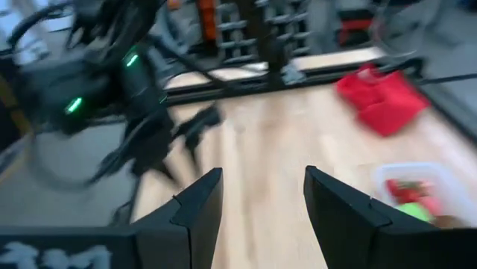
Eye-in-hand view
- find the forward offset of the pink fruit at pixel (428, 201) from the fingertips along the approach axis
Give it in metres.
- 0.243 m along the approach axis.
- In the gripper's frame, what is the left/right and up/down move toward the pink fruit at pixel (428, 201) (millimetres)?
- Shift 308 mm right and 189 mm down.
